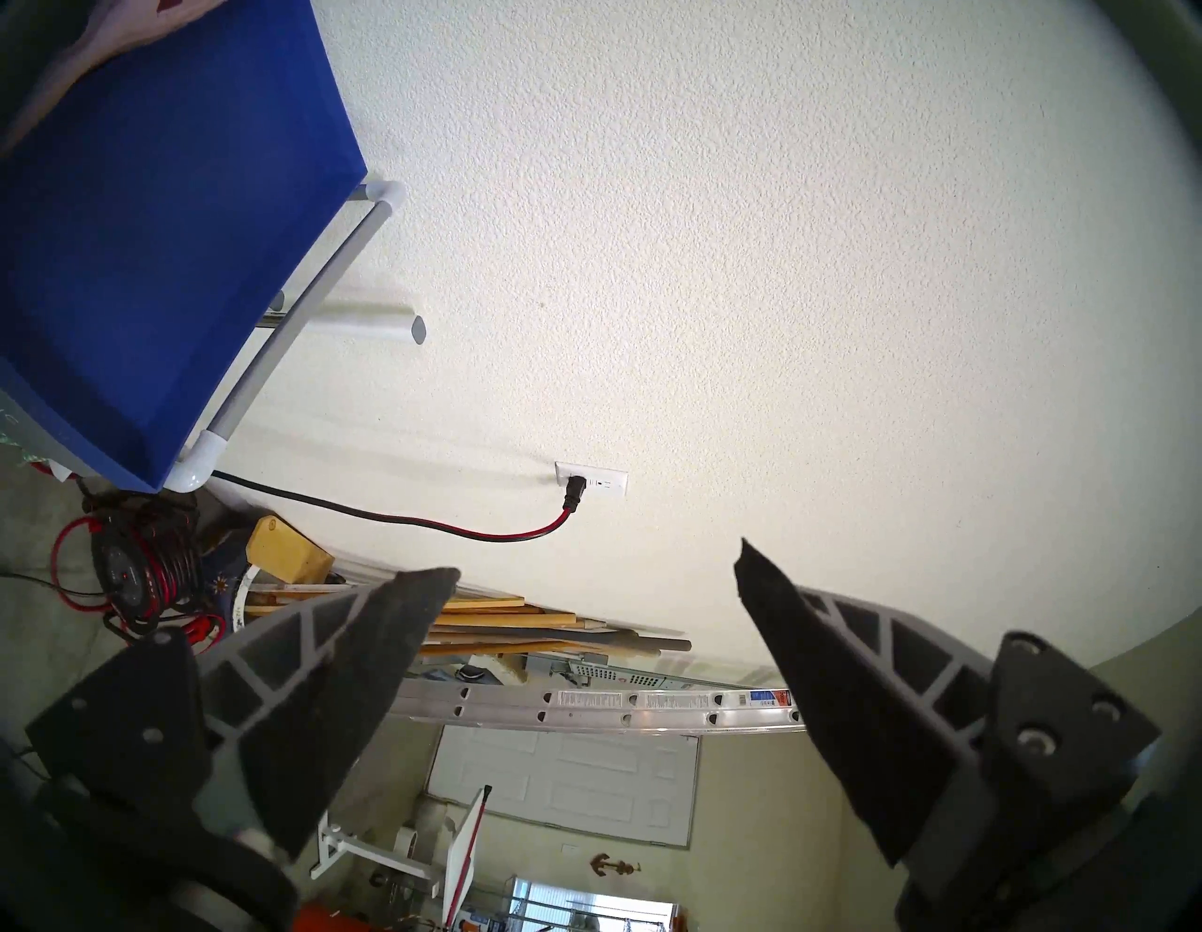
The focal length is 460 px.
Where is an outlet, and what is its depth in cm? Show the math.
Position in the image: (591, 481)
Opposite edges: (555, 472), (627, 485)
Size in pixels = √((627 − 555)² + (485 − 472)²) = 73 px
Real size ≈ 11.6 cm
Depth = focal length × real size ÷ size in pixels = 460 × 11.6 ÷ 73 = 73.1 cm
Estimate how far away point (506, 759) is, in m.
3.49
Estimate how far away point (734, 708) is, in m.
1.54
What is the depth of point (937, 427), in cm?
49.4
